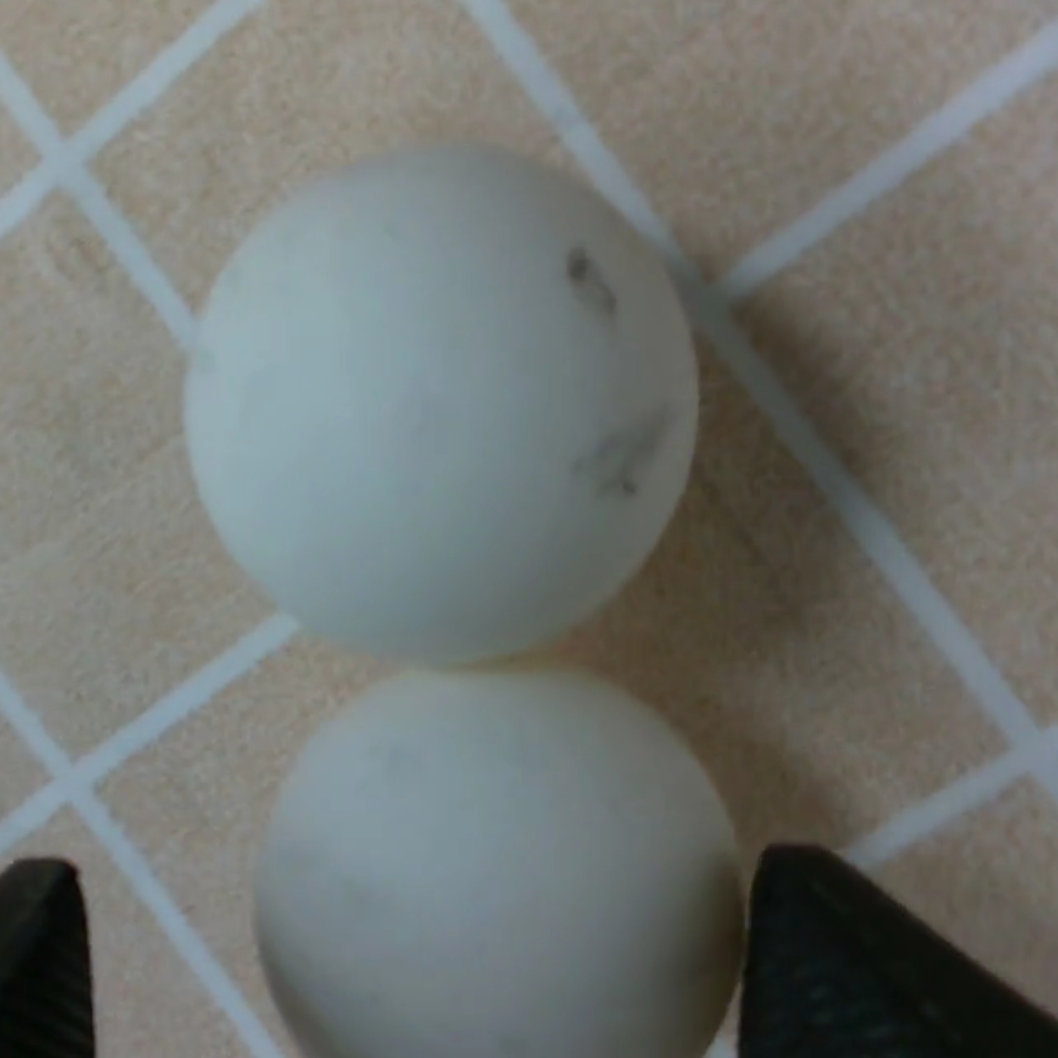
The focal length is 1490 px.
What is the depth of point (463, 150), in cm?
10.2
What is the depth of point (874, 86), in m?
0.116
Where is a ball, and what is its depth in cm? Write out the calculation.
Location: (442, 360)
Opposite edges: (394, 153), (488, 659)
Size in the image = sqrt((488 - 394)**2 + (659 - 153)**2) = 515 px
Actual size ~ 3.5 cm
Distance from the camera = focal length * actual size / size in the image = 1490 * 3.5 / 515 = 10.1 cm
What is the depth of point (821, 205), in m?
0.118
